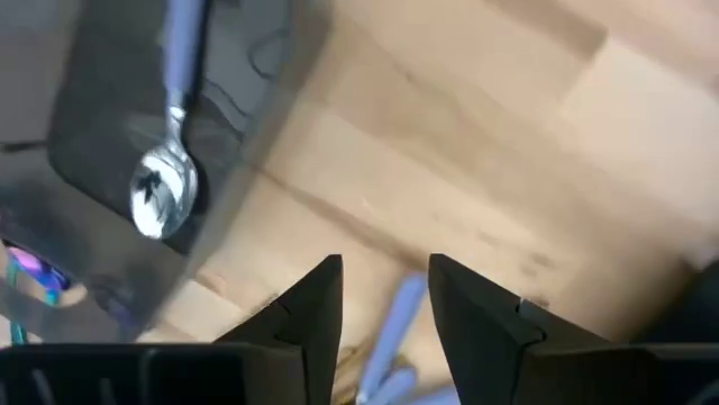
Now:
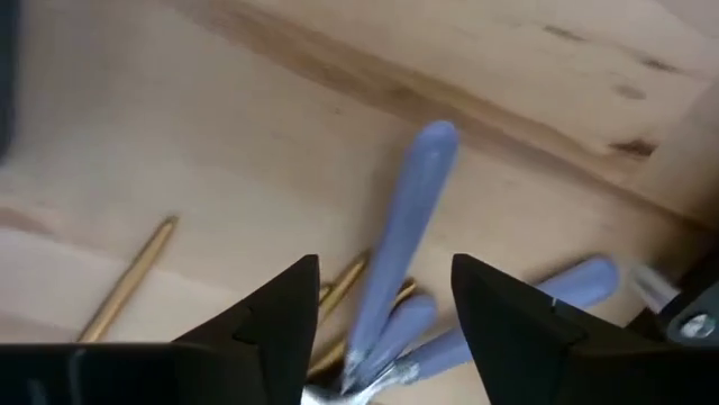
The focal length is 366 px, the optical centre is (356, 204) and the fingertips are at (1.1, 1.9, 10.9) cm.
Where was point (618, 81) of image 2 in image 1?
[520, 266]
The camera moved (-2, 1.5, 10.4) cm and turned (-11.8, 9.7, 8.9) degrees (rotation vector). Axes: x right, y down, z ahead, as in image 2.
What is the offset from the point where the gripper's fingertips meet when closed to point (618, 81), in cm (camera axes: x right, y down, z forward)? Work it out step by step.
In image 1: (520, 266)
Lens distortion: small
Without the rotation = (520, 266) rotated by (11.8, -9.7, -8.9) degrees = (451, 169)
Parallax in x = 451 - 618 = -167 px
Pixels from centre = 451 - 356 = 95 px
Depth = (focal length * move right - pixels from centre * move ahead) / parallax = (366 * (-2) - 95 * 10.4) / (-167) = (-732 - 988) / (-167) = -1720 / (-167) = 10.3 cm
Right of the camera = (x - centre x) * depth / focal length = (618 - 356) * 10.3 / 366 = 7.4 cm
Down from the camera = (y - centre y) * depth / focal length = (81 - 204) * 10.3 / 366 = -3.5 cm
From the fingertips = (right, down, depth) - fingertips = (7.4, -3.5, 10.3) - (1.1, 1.9, 10.9) = (6.3, -5.4, -0.6) cm
Between the fingers? no
